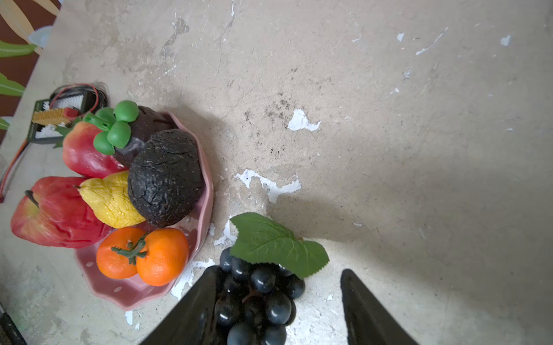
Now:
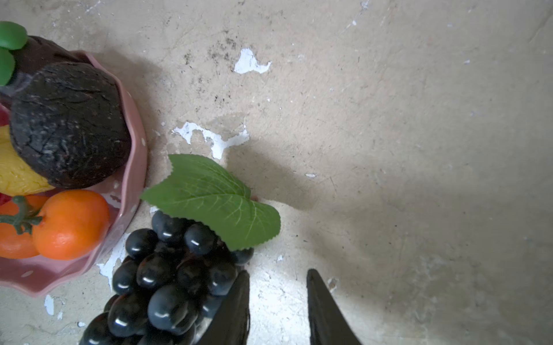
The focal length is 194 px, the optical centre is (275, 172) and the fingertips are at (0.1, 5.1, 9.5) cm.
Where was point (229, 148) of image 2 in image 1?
[283, 194]
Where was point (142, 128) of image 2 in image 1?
[210, 174]
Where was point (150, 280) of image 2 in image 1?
[225, 316]
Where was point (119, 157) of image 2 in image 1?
[196, 200]
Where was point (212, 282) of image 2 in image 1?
[271, 312]
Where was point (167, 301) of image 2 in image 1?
[242, 337]
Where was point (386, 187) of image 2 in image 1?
[431, 241]
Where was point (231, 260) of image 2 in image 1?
[287, 293]
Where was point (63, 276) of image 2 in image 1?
[148, 296]
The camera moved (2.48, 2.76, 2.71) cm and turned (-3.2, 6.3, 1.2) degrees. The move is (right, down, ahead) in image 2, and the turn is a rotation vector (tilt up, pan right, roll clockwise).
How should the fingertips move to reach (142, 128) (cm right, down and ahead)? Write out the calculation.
In image 1: (210, 174)
Lens distortion: small
With the camera's turn undone = (210, 174) rotated by (3.2, -6.3, -1.2) degrees = (185, 165)
Parallax in x = 185 - 142 = 43 px
Pixels from centre = 185 - 275 = -90 px
Depth = (focal length · move right - pixels from centre · move ahead) / parallax = (194 · 2.48 - (-90) · 2.71) / 43 = (481.12 - (-243.9)) / 43 = 725.02 / 43 = 16.9 cm
Right of the camera ≈ -11.6 cm
Down from the camera ≈ -3.5 cm
Offset = (right, down, depth) - fingertips = (-11.6, -3.5, 16.9) - (0.1, 5.1, 9.5) = (-11.7, -8.6, 7.4) cm
Would closing now pinch that exact spot? no
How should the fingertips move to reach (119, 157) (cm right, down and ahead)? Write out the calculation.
In image 1: (196, 200)
Lens distortion: small
With the camera's turn undone = (196, 200) rotated by (3.2, -6.3, -1.2) degrees = (171, 192)
Parallax in x = 171 - 119 = 52 px
Pixels from centre = 171 - 275 = -104 px
Depth = (focal length · move right - pixels from centre · move ahead) / parallax = (194 · 2.48 - (-104) · 2.71) / 52 = (481.12 - (-281.84)) / 52 = 762.96 / 52 = 14.7 cm
Right of the camera = (x - centre x) · depth / focal length = (119 - 275) · 14.7 / 194 = -11.8 cm
Down from the camera = (y - centre y) · depth / focal length = (157 - 172) · 14.7 / 194 = -1.1 cm
Offset = (right, down, depth) - fingertips = (-11.8, -1.1, 14.7) - (0.1, 5.1, 9.5) = (-11.9, -6.2, 5.2) cm
Would closing now pinch that exact spot? no
